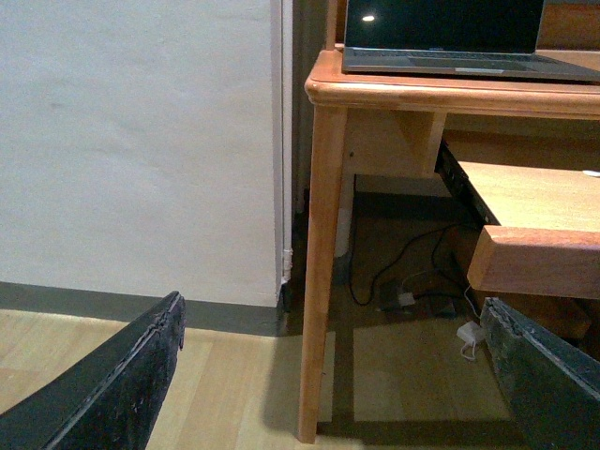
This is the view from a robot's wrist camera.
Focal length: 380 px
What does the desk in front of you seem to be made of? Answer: Wood
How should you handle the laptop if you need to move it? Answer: Close its lid gently, then keep it level and support it from underneath.
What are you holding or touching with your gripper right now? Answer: Nothing
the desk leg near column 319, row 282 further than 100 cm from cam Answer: No.
